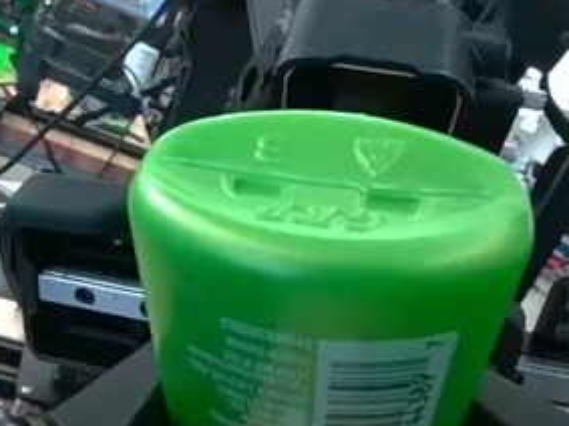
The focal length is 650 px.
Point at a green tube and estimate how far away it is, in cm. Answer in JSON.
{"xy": [332, 224], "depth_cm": 6.3}
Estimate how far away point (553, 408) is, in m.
0.078
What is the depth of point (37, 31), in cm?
158.6
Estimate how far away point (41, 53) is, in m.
1.617
